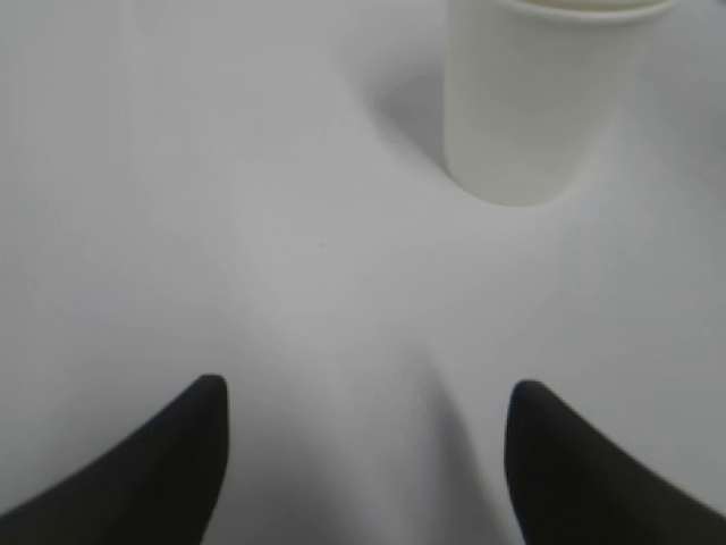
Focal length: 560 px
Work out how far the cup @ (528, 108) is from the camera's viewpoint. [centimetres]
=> about 17.2 cm
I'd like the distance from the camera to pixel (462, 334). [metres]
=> about 0.171 m
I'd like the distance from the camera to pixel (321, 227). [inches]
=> about 7.8 in
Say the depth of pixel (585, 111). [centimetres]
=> about 17.5 cm
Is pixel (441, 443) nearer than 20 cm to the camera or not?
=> yes
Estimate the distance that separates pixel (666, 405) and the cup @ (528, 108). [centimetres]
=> about 9.5 cm
